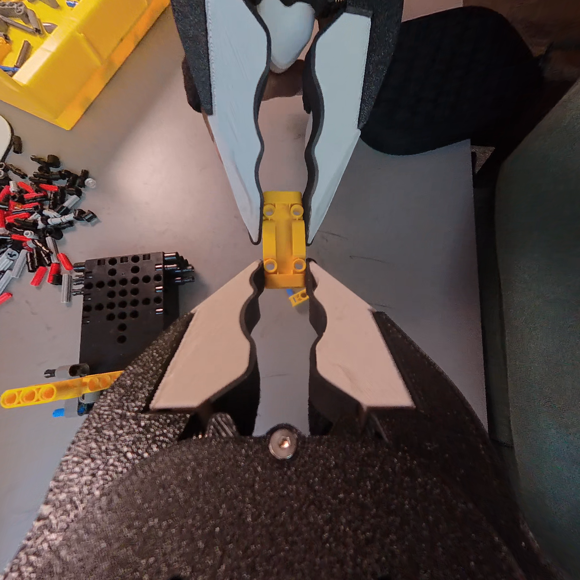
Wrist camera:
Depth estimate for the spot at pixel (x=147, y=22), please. 24.2 cm
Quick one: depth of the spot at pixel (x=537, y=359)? 14.5 cm
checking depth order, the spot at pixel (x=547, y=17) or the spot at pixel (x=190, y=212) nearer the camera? the spot at pixel (x=190, y=212)
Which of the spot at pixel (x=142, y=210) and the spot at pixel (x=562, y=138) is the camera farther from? the spot at pixel (x=142, y=210)
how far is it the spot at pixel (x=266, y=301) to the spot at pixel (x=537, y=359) 17.7 cm
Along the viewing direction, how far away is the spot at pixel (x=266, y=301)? 19.6 cm
